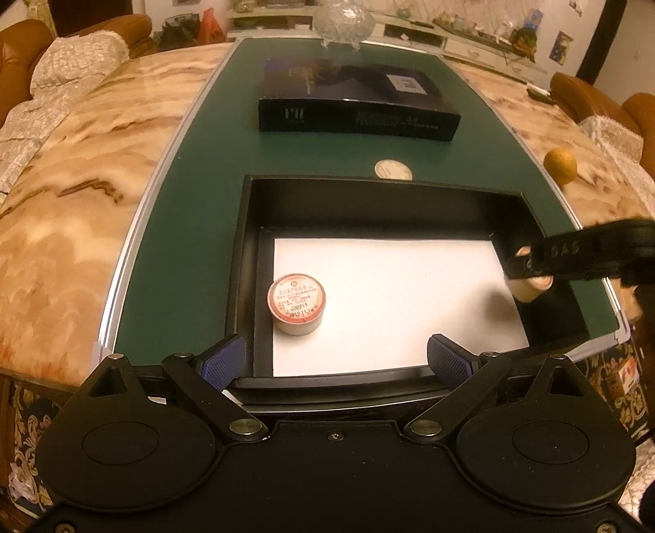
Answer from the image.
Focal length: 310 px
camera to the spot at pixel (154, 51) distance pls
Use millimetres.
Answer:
1140 millimetres
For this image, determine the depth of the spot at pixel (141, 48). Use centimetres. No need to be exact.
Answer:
101 centimetres
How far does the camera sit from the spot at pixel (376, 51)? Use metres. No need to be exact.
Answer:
0.64 metres
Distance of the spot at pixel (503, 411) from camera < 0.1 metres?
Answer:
yes
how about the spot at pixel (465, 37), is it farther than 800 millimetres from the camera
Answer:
yes
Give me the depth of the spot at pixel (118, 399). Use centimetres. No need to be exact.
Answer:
6 centimetres
